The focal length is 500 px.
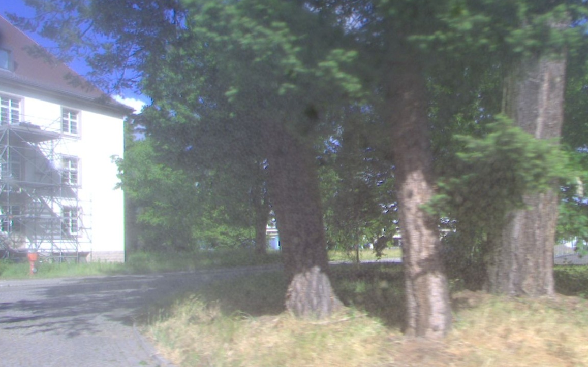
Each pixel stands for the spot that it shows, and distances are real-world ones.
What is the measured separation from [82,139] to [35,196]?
5498 millimetres

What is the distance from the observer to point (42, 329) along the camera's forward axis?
991cm

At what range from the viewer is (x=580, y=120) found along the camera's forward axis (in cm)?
874

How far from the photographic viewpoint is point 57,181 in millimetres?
38721

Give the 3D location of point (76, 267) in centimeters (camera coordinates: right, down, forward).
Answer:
(-1093, 420, 2710)

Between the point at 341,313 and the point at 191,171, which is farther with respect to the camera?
the point at 191,171

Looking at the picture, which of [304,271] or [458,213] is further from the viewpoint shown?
[304,271]

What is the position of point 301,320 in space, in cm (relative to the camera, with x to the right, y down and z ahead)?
(10, 176, 659)

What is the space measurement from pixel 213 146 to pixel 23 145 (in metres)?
33.7

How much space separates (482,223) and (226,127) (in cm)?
436

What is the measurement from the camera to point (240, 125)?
825cm

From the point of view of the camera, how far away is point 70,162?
39.7m

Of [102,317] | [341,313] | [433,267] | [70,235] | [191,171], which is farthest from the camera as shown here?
[70,235]

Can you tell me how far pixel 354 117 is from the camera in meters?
5.66

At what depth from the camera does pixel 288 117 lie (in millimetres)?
5433

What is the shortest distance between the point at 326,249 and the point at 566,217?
3.79m

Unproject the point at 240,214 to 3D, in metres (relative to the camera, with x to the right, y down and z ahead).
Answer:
(-3.98, 2.32, 39.12)

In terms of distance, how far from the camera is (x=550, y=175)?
15.0ft

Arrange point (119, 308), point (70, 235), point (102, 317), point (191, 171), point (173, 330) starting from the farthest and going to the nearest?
point (70, 235)
point (119, 308)
point (102, 317)
point (191, 171)
point (173, 330)

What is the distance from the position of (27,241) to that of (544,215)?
36894mm

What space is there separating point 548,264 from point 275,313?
13.7 feet

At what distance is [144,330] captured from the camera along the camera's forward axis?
901cm
